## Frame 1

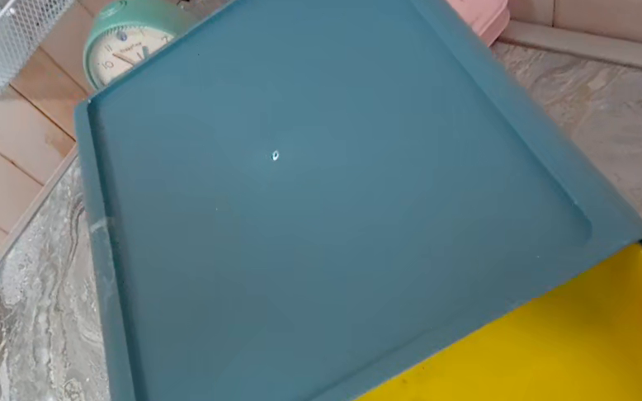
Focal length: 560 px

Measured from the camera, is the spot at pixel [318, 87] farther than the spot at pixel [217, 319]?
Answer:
Yes
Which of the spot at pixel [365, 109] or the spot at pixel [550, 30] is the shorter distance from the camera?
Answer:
The spot at pixel [365, 109]
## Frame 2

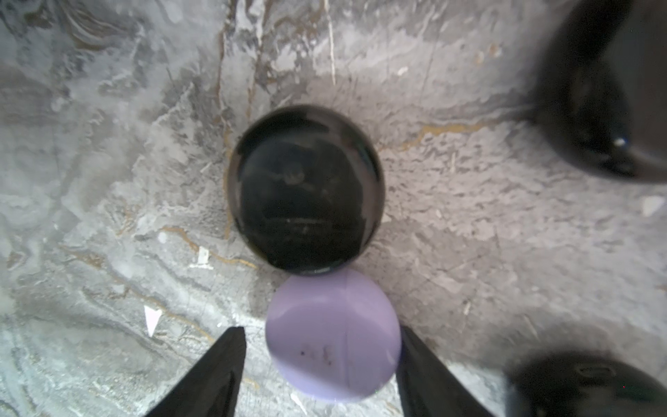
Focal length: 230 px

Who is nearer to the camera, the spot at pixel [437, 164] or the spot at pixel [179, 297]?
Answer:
The spot at pixel [437, 164]
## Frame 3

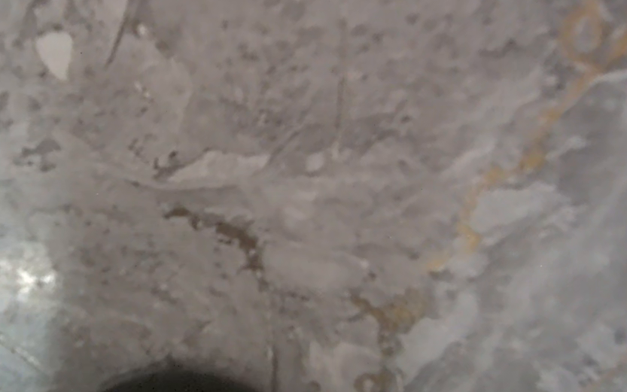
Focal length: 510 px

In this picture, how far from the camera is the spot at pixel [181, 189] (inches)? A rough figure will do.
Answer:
3 in
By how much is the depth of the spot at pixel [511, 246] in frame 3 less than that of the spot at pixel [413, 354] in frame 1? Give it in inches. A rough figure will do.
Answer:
3 in
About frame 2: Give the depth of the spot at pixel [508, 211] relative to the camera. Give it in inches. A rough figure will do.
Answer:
3 in
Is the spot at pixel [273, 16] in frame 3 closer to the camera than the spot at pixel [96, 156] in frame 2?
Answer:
Yes
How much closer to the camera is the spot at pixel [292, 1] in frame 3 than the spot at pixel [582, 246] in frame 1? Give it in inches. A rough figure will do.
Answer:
4 in
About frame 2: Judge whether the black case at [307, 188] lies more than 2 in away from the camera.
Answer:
Yes
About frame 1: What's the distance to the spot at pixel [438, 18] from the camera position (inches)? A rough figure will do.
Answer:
9 in
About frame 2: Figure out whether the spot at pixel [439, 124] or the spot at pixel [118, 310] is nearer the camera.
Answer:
The spot at pixel [439, 124]
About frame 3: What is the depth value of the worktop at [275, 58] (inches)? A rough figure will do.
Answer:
3 in
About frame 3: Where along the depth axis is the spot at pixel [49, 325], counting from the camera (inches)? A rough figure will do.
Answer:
3 in
